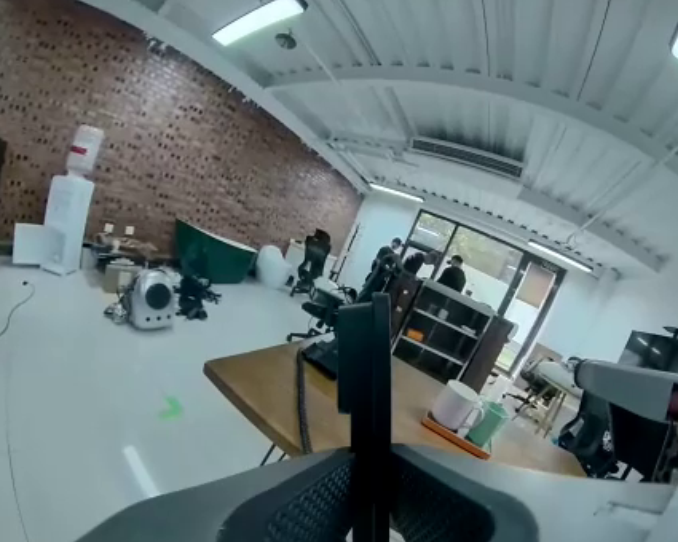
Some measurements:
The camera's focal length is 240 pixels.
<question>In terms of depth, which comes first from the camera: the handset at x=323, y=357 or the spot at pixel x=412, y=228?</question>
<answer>The handset at x=323, y=357.</answer>
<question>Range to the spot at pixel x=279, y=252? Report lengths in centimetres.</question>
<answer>382.4 cm.</answer>
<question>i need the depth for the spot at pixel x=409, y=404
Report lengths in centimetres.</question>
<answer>50.4 cm.</answer>
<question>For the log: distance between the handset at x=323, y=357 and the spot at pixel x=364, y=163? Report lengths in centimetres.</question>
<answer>464.8 cm.</answer>
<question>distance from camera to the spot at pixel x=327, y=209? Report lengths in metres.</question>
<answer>4.673 m.</answer>
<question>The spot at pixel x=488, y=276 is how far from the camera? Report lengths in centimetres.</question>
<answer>411.1 cm.</answer>
